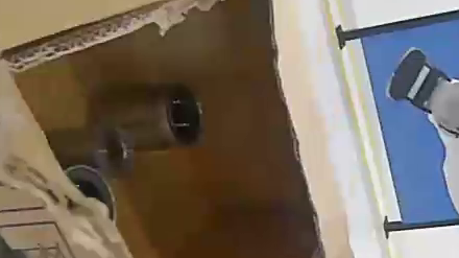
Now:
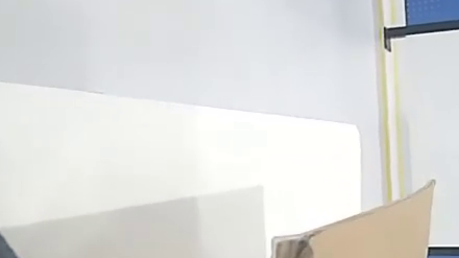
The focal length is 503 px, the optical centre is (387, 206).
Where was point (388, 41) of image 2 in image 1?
out of view
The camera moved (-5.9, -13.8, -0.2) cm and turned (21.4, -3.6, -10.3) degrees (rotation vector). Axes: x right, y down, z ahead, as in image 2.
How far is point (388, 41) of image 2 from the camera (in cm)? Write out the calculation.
In image 1: out of view, so can't triangulate
Depth ≈ 311.8 cm
